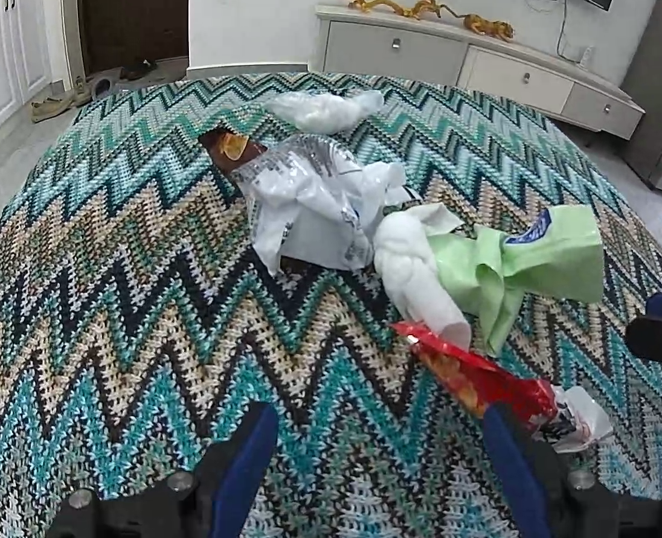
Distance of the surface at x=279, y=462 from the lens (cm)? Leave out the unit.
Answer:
12.5
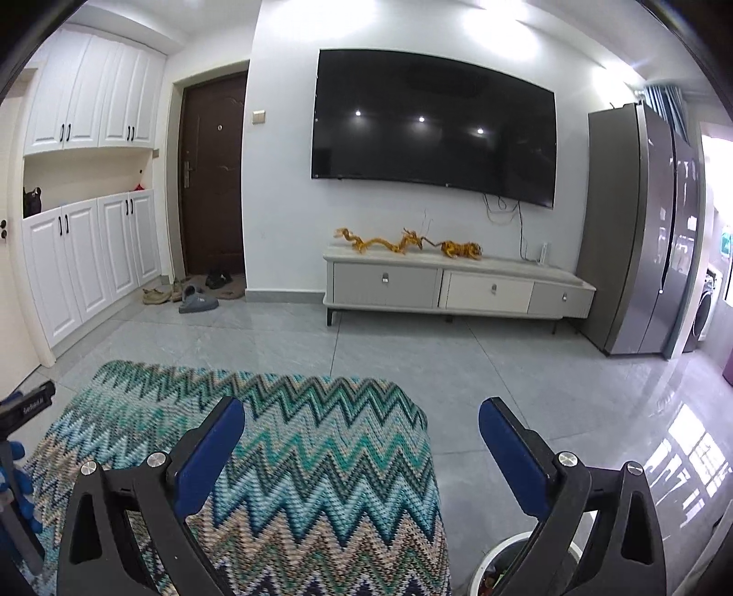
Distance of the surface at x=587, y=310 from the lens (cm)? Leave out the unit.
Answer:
152.1
